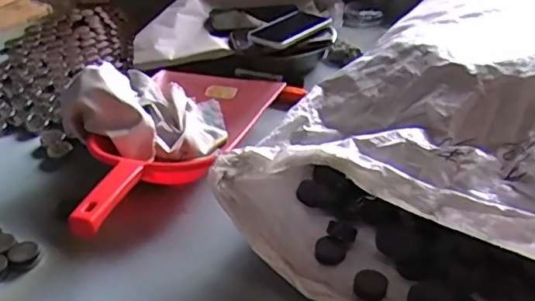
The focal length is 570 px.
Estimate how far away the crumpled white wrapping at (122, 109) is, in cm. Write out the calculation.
Endpoints: (63, 91), (223, 144)
True span ≈ 23.0 cm
Span in the image = √((223 - 63)² + (144 - 91)²) = 169 px
Depth = focal length · true span / span in the image = 570 · 23.0 / 169 = 77.6 cm
